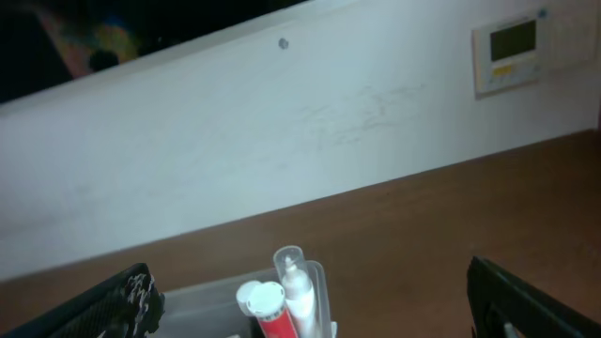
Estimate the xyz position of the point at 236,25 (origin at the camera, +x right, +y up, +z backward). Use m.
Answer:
(-0.116, 0.269, -0.573)

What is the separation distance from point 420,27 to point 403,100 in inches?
5.45

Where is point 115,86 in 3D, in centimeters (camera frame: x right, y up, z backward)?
(-36.7, 16.4, -61.0)

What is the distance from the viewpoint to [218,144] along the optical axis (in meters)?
0.66

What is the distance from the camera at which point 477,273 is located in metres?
0.08

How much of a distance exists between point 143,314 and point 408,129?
635 mm

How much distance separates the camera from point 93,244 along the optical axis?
742 mm

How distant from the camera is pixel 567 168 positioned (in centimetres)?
53.0

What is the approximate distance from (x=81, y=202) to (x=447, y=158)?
2.746ft

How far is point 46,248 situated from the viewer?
2.445 ft

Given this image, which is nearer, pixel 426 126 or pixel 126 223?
pixel 426 126

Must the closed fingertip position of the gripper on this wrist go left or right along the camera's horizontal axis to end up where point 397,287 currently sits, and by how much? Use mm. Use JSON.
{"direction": "right", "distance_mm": 135}

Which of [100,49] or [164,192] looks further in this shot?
[164,192]

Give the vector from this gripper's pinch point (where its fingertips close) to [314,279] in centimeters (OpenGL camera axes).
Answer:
(1.8, -8.6, -23.5)

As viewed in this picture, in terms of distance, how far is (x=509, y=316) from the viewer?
70 mm

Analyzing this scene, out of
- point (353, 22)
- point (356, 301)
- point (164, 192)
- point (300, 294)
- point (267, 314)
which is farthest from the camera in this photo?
point (164, 192)

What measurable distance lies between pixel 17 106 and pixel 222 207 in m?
0.47

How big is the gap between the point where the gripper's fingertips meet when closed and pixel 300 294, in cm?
22.3

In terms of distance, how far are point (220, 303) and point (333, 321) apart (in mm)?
146

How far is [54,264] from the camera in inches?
30.03

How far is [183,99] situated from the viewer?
0.62 metres

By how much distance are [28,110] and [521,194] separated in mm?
954

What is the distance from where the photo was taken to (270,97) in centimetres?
62.1

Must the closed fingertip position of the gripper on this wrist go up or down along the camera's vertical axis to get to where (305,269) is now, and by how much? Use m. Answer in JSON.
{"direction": "down", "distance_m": 0.069}

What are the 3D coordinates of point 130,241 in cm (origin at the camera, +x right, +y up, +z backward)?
(-41.0, -18.0, -74.0)

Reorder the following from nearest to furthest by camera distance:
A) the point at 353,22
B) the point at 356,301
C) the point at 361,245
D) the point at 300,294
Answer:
the point at 300,294
the point at 356,301
the point at 361,245
the point at 353,22
